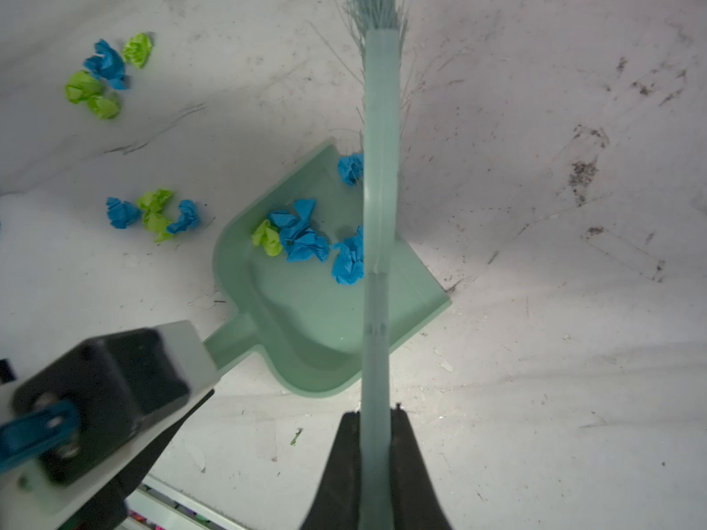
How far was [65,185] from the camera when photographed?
31.0cm

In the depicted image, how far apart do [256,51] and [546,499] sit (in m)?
0.384

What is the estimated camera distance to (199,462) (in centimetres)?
27.9

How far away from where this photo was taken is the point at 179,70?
26.8cm

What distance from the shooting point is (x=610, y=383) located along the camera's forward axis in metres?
0.188

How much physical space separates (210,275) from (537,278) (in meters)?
0.259

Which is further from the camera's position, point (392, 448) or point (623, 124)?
point (623, 124)

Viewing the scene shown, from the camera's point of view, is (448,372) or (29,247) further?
(29,247)

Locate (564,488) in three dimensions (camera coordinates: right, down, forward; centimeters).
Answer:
(14.5, 14.3, 19.8)

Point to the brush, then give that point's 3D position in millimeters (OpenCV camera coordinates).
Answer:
(380, 115), at (8, -38, 79)

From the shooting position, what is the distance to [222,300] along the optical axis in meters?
0.266

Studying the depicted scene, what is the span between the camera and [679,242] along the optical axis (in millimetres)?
174

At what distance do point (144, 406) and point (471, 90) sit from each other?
23.9cm

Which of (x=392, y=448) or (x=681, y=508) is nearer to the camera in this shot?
(x=392, y=448)

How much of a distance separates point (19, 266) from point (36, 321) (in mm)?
58

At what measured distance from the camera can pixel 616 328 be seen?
18.5 centimetres

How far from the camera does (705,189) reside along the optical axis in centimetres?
16.8

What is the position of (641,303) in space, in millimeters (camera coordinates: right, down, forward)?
(186, 23, 181)
